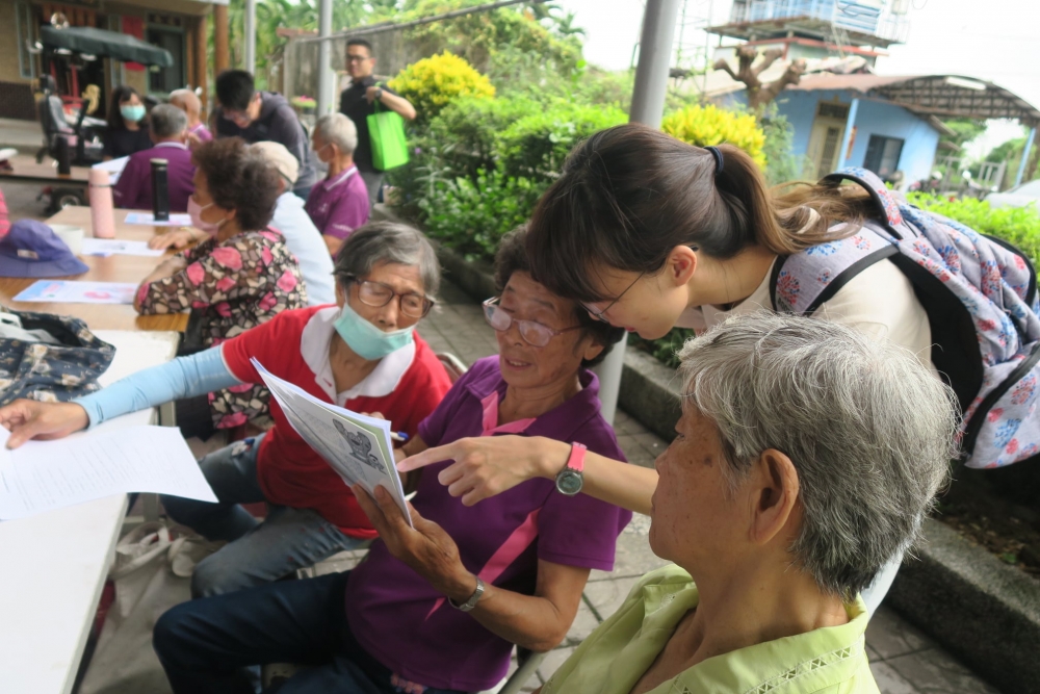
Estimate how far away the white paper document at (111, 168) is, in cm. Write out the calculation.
Endpoints: (91, 167), (129, 157)
Actual size: about 31.4 cm
Apparent size = sqrt((129 - 91)^2 + (167 - 157)^2) = 39 px
Focal length: about 720 px
Distance = focal length * actual size / apparent size = 720 * 31.4 / 39 = 579.7 cm
